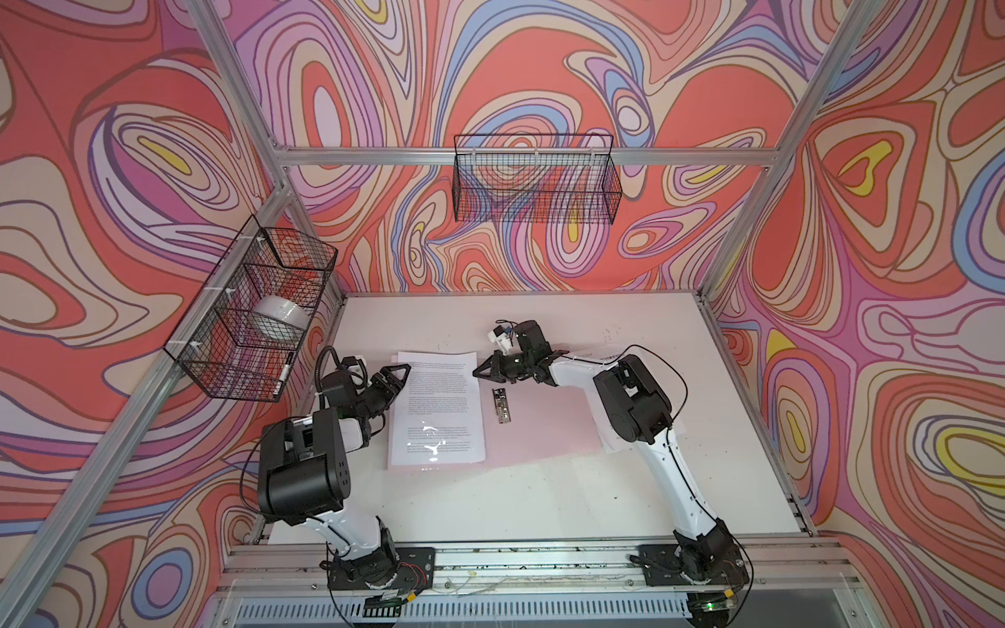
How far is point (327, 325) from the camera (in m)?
1.207
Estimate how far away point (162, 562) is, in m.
0.611
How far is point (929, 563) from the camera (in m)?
0.609
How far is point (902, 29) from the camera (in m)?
0.658
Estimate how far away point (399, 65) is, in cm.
80.6
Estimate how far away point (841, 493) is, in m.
0.769
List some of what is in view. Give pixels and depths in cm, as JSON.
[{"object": "aluminium mounting rail", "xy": [250, 569], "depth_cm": 75.5}, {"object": "white tape roll", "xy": [281, 317], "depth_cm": 74.7}]
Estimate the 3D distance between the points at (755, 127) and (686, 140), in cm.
15.3
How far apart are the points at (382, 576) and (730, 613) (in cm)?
64.1
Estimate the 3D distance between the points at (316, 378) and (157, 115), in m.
0.494
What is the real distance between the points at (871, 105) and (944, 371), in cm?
49.9
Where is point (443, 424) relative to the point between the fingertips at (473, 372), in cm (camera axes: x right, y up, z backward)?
-6.2, -11.1, 10.1
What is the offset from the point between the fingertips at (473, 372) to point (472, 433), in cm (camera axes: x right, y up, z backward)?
0.7, -13.2, 10.6
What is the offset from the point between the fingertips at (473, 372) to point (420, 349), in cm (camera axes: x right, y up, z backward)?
-15.5, 5.8, -6.2
